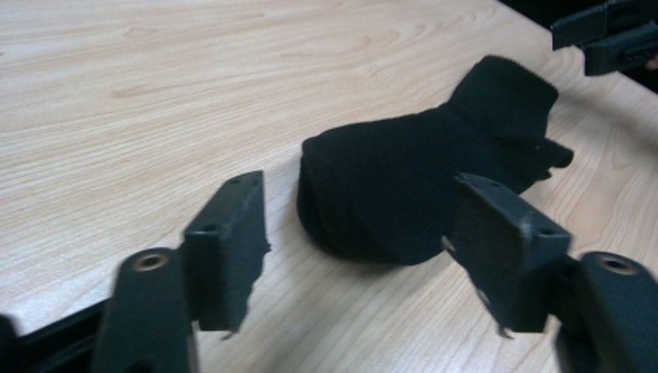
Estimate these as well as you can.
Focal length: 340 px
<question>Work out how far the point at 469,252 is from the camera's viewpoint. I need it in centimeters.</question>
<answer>8.9 centimeters</answer>
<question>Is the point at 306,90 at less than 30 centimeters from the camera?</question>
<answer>Yes</answer>
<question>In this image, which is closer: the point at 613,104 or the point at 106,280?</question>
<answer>The point at 106,280</answer>
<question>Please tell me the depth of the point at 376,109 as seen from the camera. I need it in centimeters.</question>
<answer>23.9 centimeters</answer>
